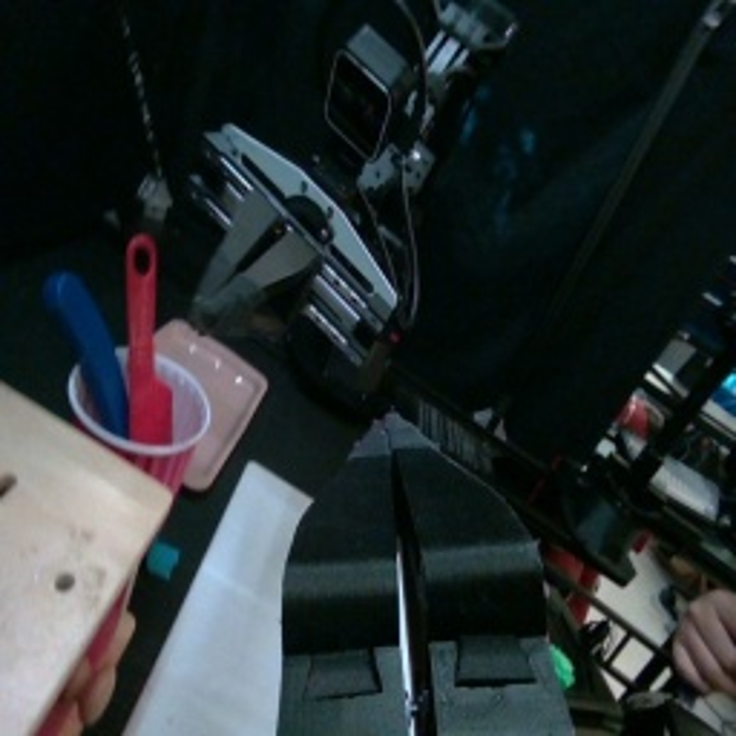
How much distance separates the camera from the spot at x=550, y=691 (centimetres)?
6.5 centimetres from the camera.

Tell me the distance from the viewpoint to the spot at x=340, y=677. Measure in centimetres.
That's 6.6 centimetres.

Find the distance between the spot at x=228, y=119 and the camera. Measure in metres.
0.759 metres or so.

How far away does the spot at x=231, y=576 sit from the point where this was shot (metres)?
The spot at x=231, y=576 sits about 0.387 metres away.

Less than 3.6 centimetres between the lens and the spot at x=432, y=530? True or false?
False

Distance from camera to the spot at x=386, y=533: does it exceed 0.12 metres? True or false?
False

